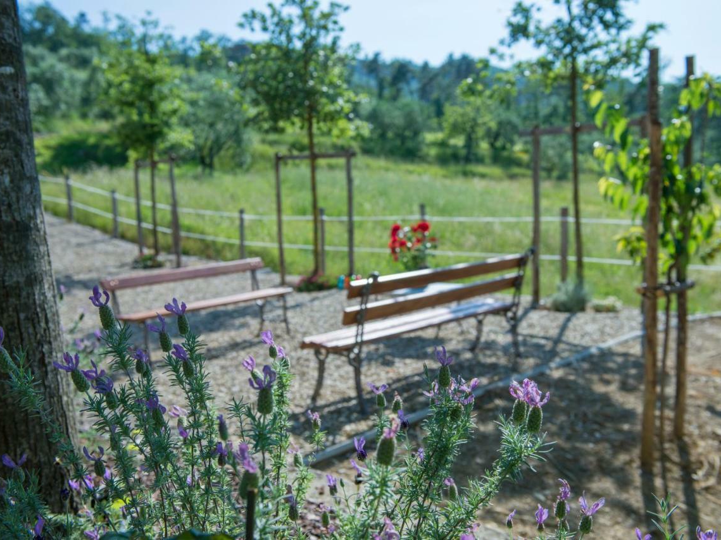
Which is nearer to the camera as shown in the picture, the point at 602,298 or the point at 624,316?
the point at 624,316

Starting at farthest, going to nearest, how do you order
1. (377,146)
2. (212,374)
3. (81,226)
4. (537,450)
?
1. (377,146)
2. (81,226)
3. (212,374)
4. (537,450)

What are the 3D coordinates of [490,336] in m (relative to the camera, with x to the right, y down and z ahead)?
(1.31, 0.66, 6.29)

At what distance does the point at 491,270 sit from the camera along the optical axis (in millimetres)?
5650

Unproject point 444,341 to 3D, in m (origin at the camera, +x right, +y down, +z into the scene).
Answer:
(0.82, 0.70, 6.10)

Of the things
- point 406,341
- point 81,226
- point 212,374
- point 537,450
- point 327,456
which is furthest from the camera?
point 81,226

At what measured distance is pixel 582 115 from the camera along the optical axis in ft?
139

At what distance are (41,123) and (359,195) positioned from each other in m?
30.7

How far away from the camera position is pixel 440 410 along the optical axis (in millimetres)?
1327

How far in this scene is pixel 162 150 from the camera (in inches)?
548

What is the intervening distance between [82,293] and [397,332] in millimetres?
6106

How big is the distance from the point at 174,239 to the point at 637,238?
9.12 m

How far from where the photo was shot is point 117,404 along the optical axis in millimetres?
1376

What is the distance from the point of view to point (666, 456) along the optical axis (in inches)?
148

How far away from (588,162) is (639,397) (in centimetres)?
3810

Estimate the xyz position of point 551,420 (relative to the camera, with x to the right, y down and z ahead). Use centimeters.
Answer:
(128, 101, 420)

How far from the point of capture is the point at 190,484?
146 cm

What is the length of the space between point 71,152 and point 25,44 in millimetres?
38375

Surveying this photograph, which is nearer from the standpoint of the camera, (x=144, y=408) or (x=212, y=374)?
(x=144, y=408)

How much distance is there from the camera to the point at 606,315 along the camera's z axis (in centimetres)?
716

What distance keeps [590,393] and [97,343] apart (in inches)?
140

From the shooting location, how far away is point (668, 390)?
5002 mm

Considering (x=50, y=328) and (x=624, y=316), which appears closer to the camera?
(x=50, y=328)
